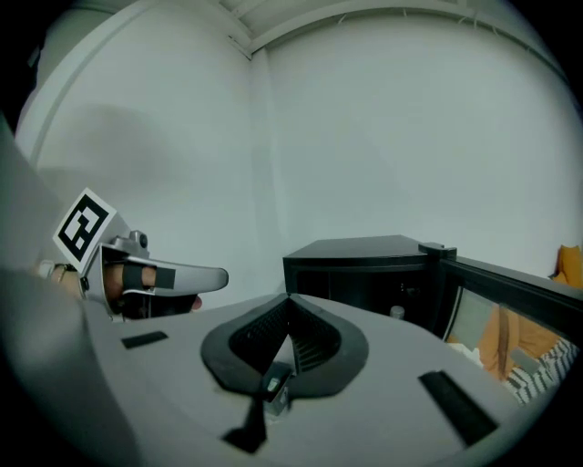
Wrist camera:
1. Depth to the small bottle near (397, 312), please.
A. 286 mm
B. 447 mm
A
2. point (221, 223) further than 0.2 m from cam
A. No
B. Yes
B
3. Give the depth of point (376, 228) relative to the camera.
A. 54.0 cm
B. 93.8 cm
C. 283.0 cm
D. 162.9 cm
A
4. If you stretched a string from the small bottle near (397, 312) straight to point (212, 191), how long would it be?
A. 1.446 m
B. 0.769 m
B
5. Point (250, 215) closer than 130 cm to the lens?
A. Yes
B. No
A
